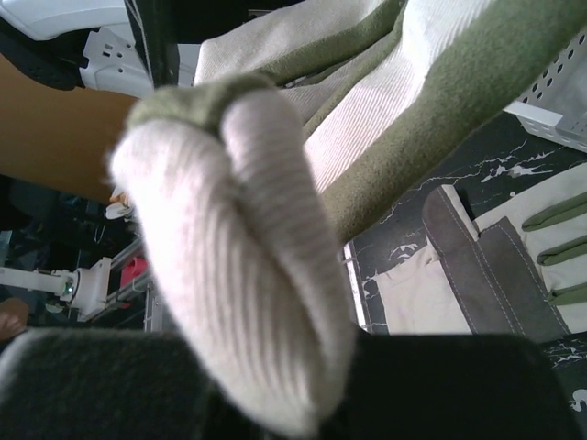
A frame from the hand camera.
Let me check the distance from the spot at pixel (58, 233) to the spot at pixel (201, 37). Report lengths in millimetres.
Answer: 2790
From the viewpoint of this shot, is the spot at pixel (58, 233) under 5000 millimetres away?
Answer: yep
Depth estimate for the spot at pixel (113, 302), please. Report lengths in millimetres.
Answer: 941
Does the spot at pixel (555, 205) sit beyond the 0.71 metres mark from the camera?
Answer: nope
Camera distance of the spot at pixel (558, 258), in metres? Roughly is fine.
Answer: 0.32
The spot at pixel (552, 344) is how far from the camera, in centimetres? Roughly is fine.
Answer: 31
